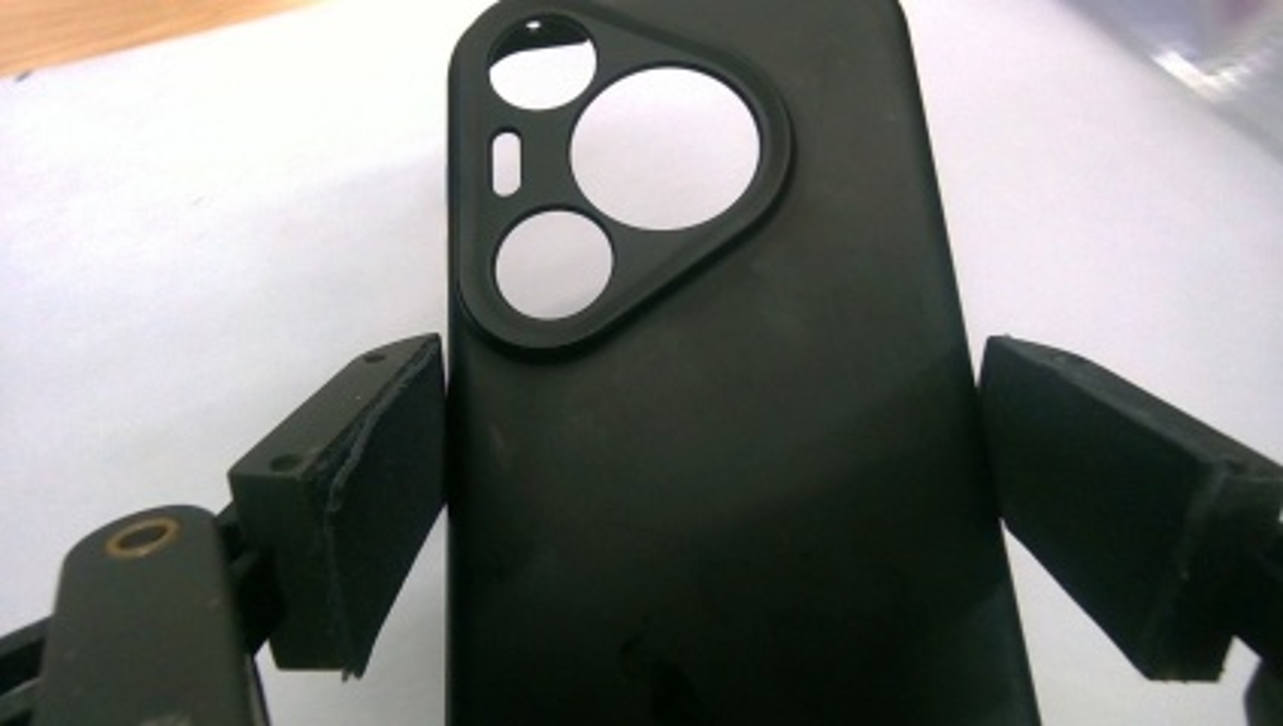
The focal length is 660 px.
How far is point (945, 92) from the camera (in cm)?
23.9
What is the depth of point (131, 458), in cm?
14.8
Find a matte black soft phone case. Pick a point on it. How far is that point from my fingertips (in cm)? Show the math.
Where the fingertips would meet: at (701, 400), depth ≈ 11.2 cm
Matte black soft phone case: at (727, 561), depth ≈ 7.9 cm
Forward = object depth - fingertip depth = 7.9 - 11.2 = -3.3 cm
Right of the fingertips ≈ 0.0 cm
Down from the fingertips ≈ 1.7 cm
Straight-line distance = sqrt(forward^2 + right^2 + down^2) = sqrt((-3.3)^2 + 0.0^2 + 1.7^2) = 3.7 cm
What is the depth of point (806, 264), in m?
0.087
